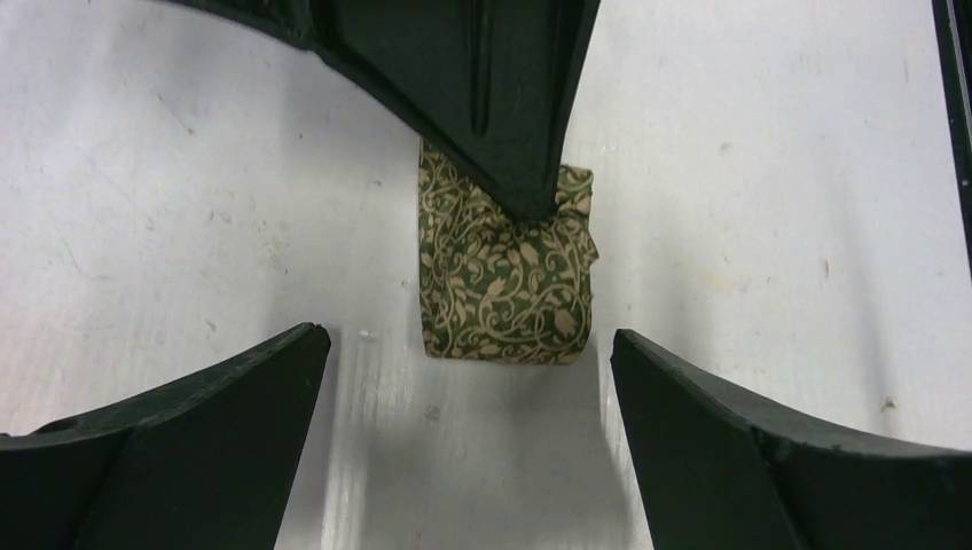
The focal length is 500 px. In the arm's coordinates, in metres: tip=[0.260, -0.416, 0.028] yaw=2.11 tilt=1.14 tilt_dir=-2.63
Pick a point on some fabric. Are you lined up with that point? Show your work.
Fabric: pixel (504, 269)
Going straight down, the gripper lands at: (466, 337)
Offset right in the image ≈ 0.011 m
Offset up in the image ≈ 0.018 m
Image right, in the arm's axes = (cos(yaw), sin(yaw)) = (cos(2.11), sin(2.11)) = (-0.513, 0.858)
Image up, in the arm's axes = (-sin(yaw), cos(yaw)) = (-0.858, -0.513)
Move = offset right * image right + offset up * image up = 0.011 * (-0.513, 0.858) + 0.018 * (-0.858, -0.513) = (-0.021, 0.000) m
Target = tip + move = (0.260, -0.416) + (-0.021, 0.000) = (0.239, -0.416) m
Length of the move = sqrt((-0.021)^2 + 0.000^2) = 0.021 m
Lined up (within 0.02 m)? 0.021 >= 0.02, so no
